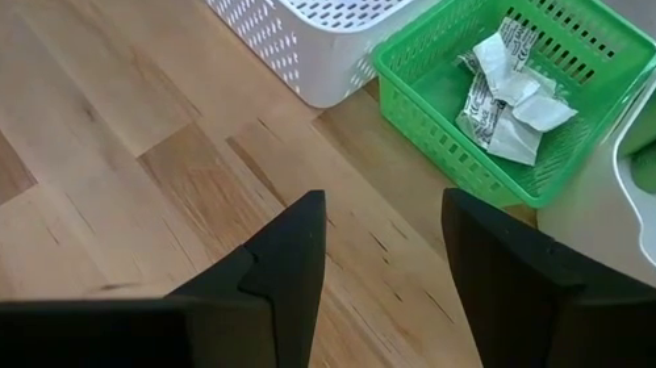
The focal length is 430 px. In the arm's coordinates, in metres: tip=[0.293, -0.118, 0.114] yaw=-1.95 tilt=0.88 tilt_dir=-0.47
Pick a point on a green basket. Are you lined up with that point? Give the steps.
Green basket: pixel (594, 53)
Going straight down, the gripper lands at: (344, 287)
Error right in the picture ≈ 0.165 m
Error up in the picture ≈ 0.148 m
Picture right, in the arm's axes = (cos(yaw), sin(yaw)) = (cos(-1.95), sin(-1.95)) = (-0.370, -0.929)
Picture up, in the arm's axes = (-sin(yaw), cos(yaw)) = (0.929, -0.370)
Move = error right × picture right + error up × picture up = 0.165 × (-0.370, -0.929) + 0.148 × (0.929, -0.370) = (0.076, -0.208) m
Target = tip + move = (0.293, -0.118) + (0.076, -0.208) = (0.369, -0.326) m
Distance to move = √(0.076² + (-0.208)²) = 0.221 m
Lined up (within 0.02 m)? 0.221 ≥ 0.02, so no
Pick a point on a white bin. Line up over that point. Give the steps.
White bin: pixel (614, 222)
Going straight down, the gripper lands at: (344, 287)
Error right in the picture ≈ 0.120 m
Error up in the picture ≈ 0.021 m
Picture right, in the arm's axes = (cos(yaw), sin(yaw)) = (cos(-1.95), sin(-1.95)) = (-0.370, -0.929)
Picture up, in the arm's axes = (-sin(yaw), cos(yaw)) = (0.929, -0.370)
Move = error right × picture right + error up × picture up = 0.120 × (-0.370, -0.929) + 0.021 × (0.929, -0.370) = (-0.025, -0.119) m
Target = tip + move = (0.293, -0.118) + (-0.025, -0.119) = (0.268, -0.237) m
Distance to move = √((-0.025)² + (-0.119)²) = 0.122 m
Lined up already (within 0.02 m)? 0.122 ≥ 0.02, so no
